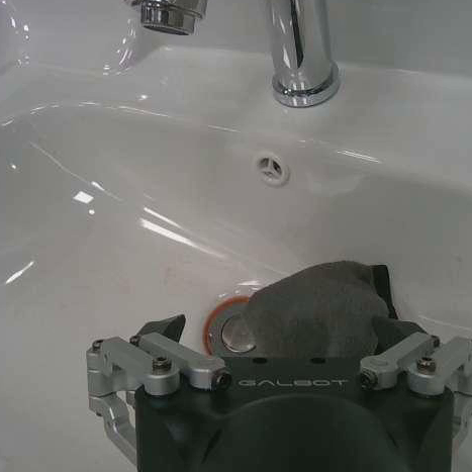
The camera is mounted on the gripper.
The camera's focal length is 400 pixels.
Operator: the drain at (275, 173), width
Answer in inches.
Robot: Looks like 1.1 in.
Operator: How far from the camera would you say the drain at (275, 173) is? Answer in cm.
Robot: Somewhere near 28.8 cm.
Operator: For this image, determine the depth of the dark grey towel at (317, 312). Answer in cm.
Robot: Estimated at 25.6 cm.
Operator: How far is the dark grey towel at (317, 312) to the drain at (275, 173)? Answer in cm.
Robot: Estimated: 10.4 cm.
